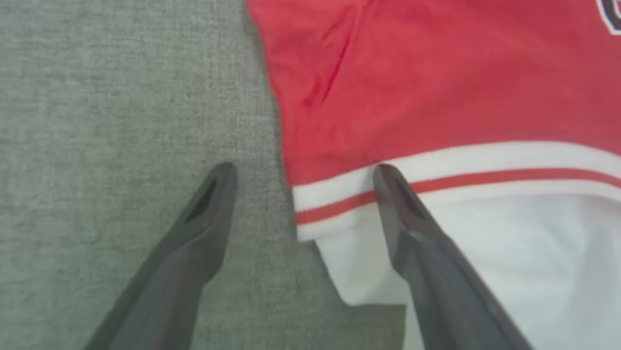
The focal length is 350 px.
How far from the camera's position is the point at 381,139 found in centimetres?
10.4

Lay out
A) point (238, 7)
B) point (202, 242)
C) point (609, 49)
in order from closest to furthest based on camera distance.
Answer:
1. point (202, 242)
2. point (238, 7)
3. point (609, 49)

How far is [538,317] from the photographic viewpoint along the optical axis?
112mm

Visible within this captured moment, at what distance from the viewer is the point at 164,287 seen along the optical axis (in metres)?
0.07

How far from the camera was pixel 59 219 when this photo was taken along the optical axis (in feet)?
0.28

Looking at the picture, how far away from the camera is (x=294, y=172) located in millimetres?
99

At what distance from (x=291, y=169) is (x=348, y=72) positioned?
34mm

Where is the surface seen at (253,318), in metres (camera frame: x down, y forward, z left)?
(0.038, 0.096, 0.015)

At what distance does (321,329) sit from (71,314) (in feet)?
0.21

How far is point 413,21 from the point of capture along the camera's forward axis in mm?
112

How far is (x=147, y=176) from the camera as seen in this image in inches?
3.57

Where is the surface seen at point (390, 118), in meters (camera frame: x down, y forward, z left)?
(-0.017, 0.105, -0.023)

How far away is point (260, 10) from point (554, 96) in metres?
0.10

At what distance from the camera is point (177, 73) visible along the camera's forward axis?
9.6 cm

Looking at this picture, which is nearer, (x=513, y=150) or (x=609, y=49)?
(x=513, y=150)

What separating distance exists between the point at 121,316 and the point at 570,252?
0.409ft

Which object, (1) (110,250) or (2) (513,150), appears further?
(2) (513,150)

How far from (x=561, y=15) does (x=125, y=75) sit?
154 mm

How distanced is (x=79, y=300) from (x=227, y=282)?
36 mm

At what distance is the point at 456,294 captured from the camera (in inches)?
2.80

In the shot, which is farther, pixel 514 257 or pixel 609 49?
pixel 609 49

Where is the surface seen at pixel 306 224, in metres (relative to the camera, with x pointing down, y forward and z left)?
(0.014, 0.100, 0.001)

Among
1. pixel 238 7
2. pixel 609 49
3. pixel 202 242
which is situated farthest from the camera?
pixel 609 49
